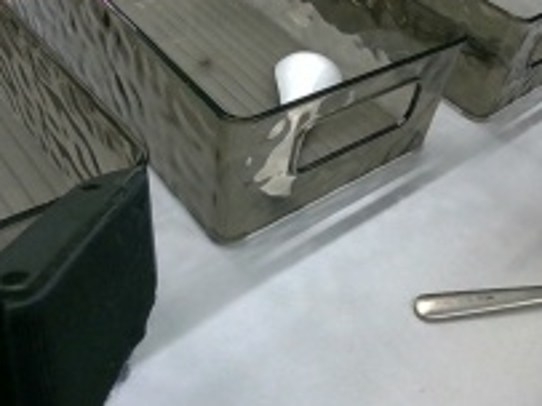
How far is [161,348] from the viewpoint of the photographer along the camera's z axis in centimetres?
23.7

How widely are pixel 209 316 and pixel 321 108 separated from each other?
0.099 m

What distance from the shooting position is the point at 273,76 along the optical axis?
0.370 metres

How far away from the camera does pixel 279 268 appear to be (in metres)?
0.270

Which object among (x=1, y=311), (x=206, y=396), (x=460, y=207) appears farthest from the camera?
(x=460, y=207)

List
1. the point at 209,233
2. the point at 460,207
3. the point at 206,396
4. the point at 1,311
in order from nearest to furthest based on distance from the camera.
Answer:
the point at 1,311, the point at 206,396, the point at 209,233, the point at 460,207

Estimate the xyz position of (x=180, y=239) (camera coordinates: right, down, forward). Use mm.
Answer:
(-41, 16, 276)

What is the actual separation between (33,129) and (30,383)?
25.6 centimetres

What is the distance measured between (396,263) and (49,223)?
0.221m

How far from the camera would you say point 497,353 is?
0.250m

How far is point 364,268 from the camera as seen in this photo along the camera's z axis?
0.275 metres

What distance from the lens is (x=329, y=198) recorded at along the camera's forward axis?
0.993 feet

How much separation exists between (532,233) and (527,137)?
8.9 cm

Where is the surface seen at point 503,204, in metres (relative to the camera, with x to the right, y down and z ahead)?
(0.131, 0.001, 0.316)

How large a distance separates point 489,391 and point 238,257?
12.2 centimetres

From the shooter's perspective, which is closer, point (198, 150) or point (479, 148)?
point (198, 150)

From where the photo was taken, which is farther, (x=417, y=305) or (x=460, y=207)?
(x=460, y=207)

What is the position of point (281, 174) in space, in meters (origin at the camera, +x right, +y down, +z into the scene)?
(0.005, -0.013, 0.260)

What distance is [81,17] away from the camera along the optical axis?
297 millimetres

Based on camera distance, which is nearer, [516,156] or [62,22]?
[62,22]

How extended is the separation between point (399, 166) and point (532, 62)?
5.06 inches

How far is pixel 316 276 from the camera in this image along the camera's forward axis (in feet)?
0.881

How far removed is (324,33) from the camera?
37.7 centimetres
